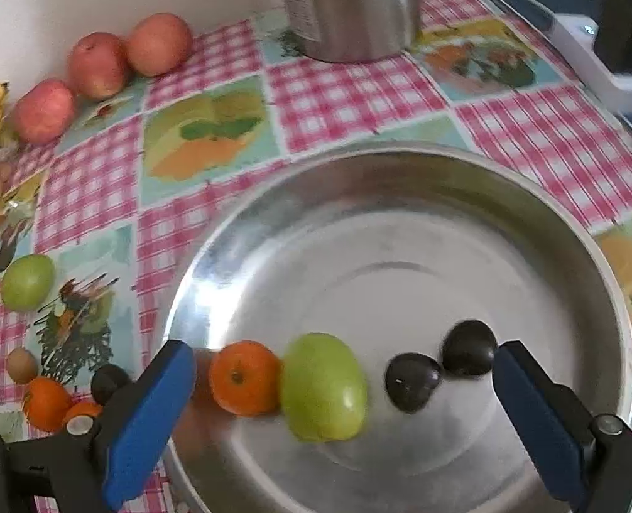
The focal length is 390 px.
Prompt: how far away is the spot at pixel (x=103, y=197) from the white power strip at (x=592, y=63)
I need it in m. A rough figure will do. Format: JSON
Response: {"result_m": 0.43}

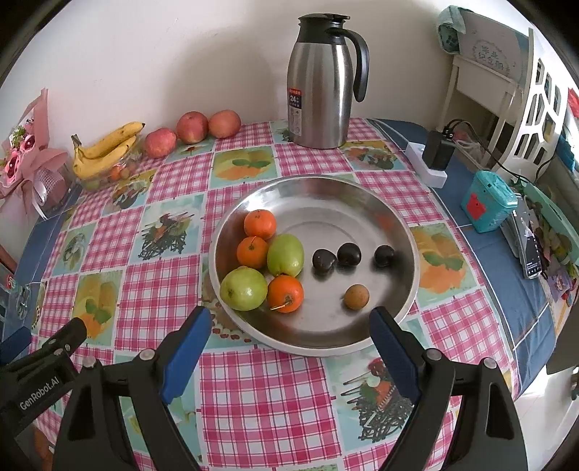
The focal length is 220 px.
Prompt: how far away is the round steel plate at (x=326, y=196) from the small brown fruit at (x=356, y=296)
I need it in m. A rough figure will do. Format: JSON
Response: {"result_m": 0.16}

